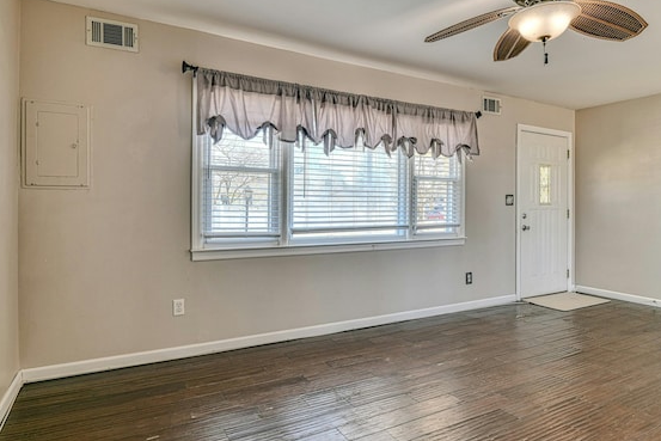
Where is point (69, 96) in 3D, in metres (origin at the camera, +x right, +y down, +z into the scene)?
(-1.77, -0.84, 2.72)

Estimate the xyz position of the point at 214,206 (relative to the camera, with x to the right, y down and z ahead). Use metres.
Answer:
(-0.93, -0.11, 3.19)

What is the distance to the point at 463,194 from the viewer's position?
14.6 ft

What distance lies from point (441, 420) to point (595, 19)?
236 centimetres

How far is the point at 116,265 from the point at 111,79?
133cm

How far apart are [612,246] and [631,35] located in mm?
3642

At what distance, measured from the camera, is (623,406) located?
2.33 meters

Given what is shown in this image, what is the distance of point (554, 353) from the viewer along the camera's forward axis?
10.5 feet

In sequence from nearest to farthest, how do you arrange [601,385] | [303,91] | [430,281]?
[601,385] → [303,91] → [430,281]

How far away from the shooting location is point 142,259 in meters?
2.95

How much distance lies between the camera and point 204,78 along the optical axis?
305 centimetres

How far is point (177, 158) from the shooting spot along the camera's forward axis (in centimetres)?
305

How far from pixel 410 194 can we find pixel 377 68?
129 cm

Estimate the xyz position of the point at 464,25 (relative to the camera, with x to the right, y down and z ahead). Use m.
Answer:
(0.78, -1.14, 2.31)

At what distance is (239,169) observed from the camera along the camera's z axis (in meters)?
3.27

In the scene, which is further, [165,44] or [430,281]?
[430,281]

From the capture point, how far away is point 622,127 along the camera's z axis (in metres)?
4.97

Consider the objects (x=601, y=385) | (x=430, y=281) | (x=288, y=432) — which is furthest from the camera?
(x=430, y=281)

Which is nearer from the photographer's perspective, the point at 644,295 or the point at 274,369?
the point at 274,369

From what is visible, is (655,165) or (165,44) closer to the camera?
(165,44)

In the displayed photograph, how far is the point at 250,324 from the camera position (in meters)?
3.34

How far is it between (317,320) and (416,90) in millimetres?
2533

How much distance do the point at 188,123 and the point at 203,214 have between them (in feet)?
2.33
